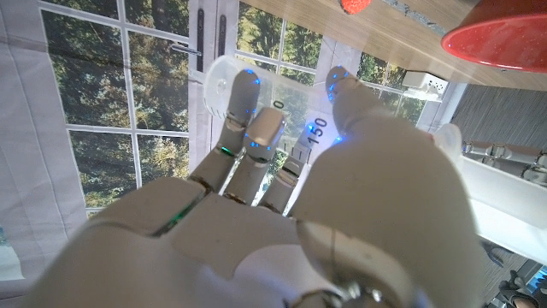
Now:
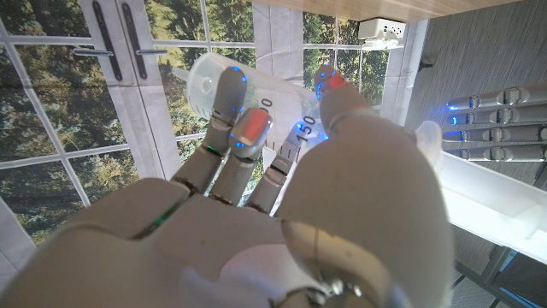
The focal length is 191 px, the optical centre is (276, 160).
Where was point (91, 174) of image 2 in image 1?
[150, 152]
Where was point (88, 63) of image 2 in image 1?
[179, 58]
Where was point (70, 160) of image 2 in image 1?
[138, 136]
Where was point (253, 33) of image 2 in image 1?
[317, 62]
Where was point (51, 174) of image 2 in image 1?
[119, 145]
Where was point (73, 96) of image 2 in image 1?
[159, 82]
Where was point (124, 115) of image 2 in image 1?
[193, 107]
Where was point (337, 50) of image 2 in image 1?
[382, 91]
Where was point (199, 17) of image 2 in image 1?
[278, 39]
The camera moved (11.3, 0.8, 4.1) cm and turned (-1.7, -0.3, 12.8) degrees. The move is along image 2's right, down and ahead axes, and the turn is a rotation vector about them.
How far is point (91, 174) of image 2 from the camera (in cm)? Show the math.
In image 1: (150, 152)
Lens distortion: small
Without the rotation = (150, 152) rotated by (1.7, 0.3, -12.8) degrees = (152, 174)
Shift in x = 152 − 91 = 61 px
Pixels from centre = 152 − 276 = -124 px
Depth = (focal length × move right − pixels from centre × move ahead) / shift = (191 × 11.3 − (-124) × 4.1) / 61 = (2158.3 − (-508.4)) / 61 = 2666.7 / 61 = 43.7 cm
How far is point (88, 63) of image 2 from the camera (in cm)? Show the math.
In image 1: (179, 58)
Lens distortion: small, but non-square pixels can throw off triangulation
Depth by eye ≈ 37.1 cm
